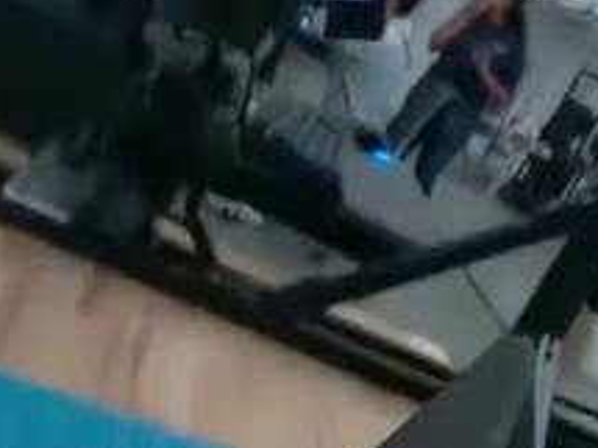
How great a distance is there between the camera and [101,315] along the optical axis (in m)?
0.61

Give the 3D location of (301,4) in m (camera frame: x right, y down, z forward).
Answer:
(0.004, -0.141, 0.594)

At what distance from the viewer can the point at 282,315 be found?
2.356 ft

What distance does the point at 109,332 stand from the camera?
60.0cm

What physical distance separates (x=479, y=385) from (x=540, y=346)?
64.9 centimetres

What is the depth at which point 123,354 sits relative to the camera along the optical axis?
1.911 feet

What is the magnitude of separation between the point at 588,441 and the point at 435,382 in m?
0.15

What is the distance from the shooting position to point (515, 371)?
9.3 centimetres

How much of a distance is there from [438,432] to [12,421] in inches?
13.21

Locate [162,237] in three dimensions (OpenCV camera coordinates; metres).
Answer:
(-0.098, 0.010, 0.736)

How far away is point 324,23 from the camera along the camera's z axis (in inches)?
23.53

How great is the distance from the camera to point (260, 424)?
1.926 ft

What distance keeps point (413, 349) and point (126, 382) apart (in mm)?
295

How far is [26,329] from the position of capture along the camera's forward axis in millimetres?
557

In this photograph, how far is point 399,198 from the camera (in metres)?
1.05

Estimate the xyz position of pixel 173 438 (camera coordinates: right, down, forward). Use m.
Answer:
(-0.051, 0.094, 0.419)
